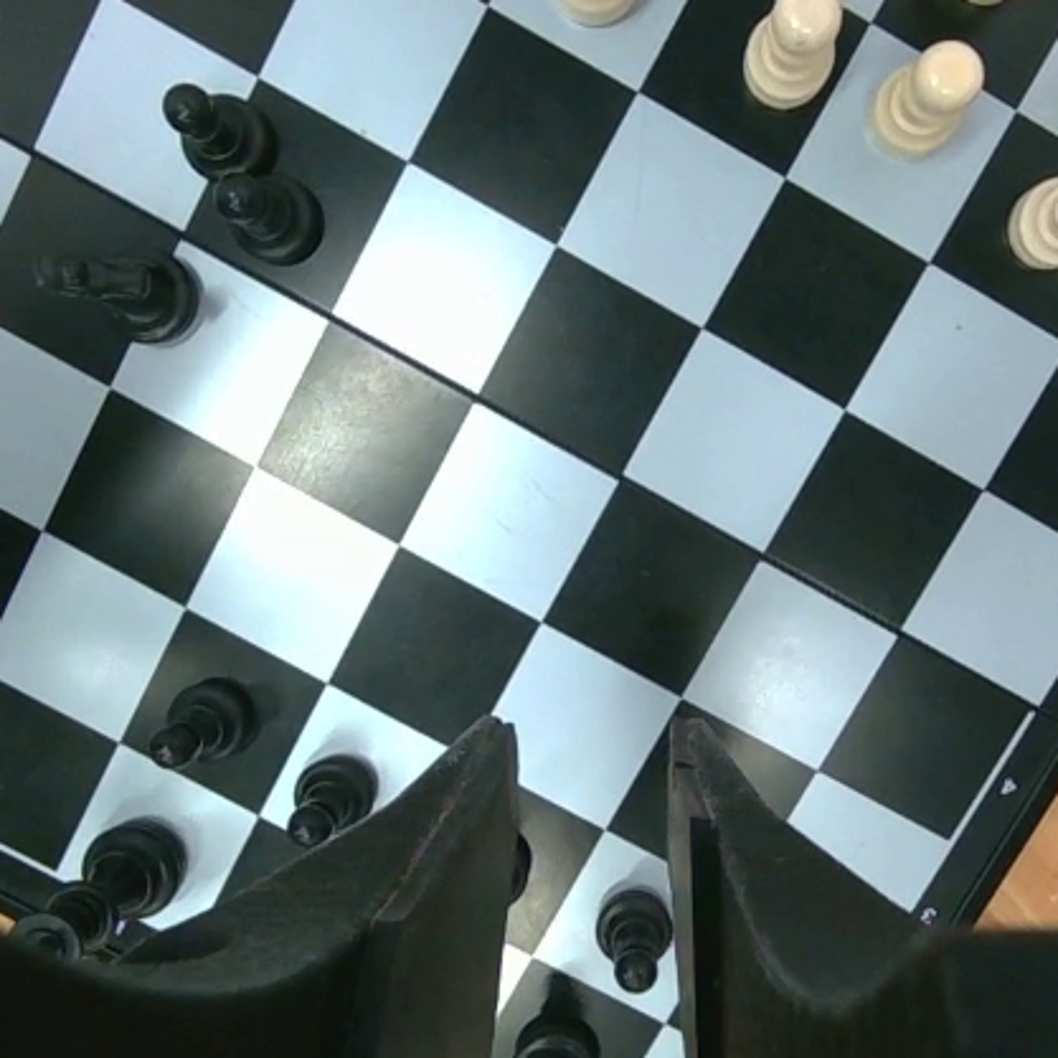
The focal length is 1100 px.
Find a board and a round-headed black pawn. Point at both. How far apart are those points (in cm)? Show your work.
Board: at (663, 442), depth ~ 21.1 cm
Round-headed black pawn: at (633, 927), depth ~ 21.7 cm
Offset across the image ~ 9.5 cm
Depth offset = 21.7 - 21.1 = 0.6 cm
Distance = sqrt(offset across the image**2 + depth offset**2) = sqrt(9.5**2 + 0.6**2) = 9.5 cm
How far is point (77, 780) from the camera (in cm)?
22.0
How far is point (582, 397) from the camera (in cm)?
21.0
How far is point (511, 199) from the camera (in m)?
0.204
